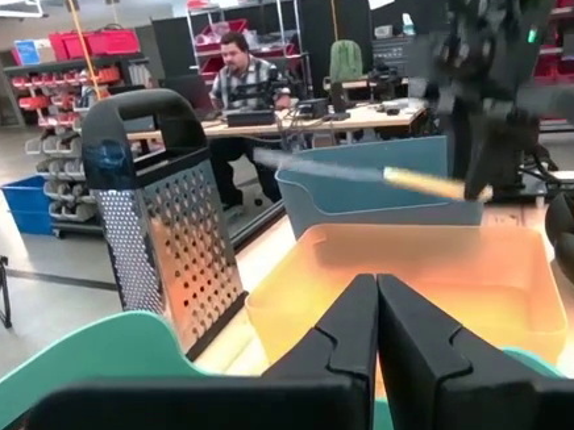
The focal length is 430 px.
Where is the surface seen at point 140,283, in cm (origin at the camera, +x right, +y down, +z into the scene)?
(-13.0, 6.2, 40.0)

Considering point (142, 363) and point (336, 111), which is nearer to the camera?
point (142, 363)

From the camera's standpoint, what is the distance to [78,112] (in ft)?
9.660

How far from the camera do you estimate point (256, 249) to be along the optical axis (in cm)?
64.8

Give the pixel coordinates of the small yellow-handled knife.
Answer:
(403, 180)

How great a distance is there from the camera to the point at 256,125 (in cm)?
234.5

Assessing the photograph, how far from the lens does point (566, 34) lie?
10.514 feet

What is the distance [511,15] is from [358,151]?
35.9cm

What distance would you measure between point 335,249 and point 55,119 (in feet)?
10.530

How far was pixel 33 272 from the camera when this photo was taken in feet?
9.504

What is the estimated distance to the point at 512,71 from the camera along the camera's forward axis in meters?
0.316

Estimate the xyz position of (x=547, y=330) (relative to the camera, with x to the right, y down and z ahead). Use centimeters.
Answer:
(21.0, 9.4, 31.9)

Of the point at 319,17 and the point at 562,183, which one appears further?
the point at 319,17

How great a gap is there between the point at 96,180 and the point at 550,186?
25.23 inches

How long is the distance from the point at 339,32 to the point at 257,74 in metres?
1.231

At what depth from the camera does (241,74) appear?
119.36 inches

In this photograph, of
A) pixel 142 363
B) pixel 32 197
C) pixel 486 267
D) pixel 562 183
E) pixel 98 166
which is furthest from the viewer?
pixel 32 197

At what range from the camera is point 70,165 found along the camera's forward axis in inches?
125.32
